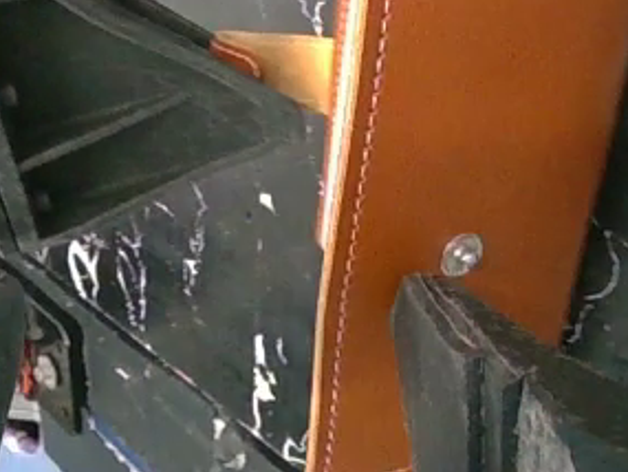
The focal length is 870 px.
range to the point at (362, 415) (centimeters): 16.5
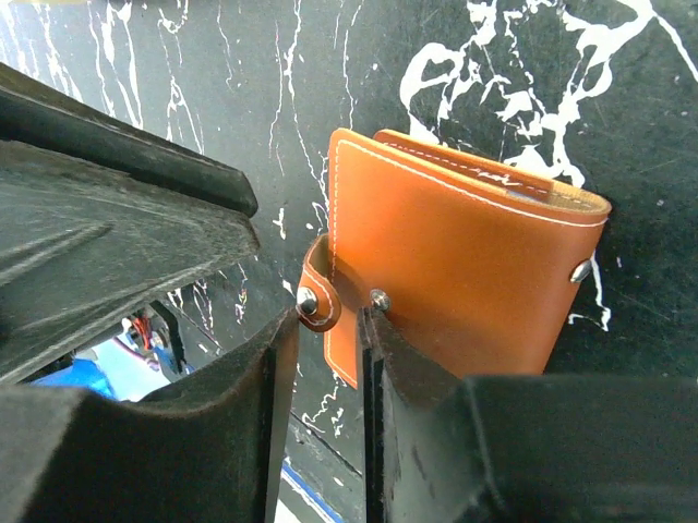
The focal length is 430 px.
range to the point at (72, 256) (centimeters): 9.7
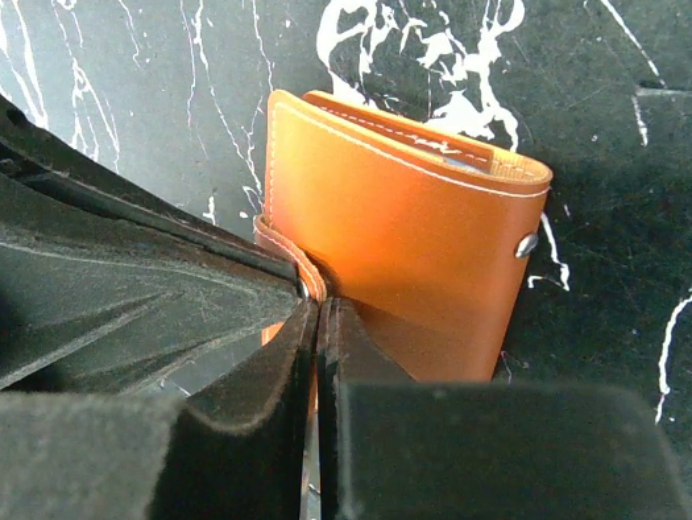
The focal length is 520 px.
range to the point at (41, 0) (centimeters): 21.5
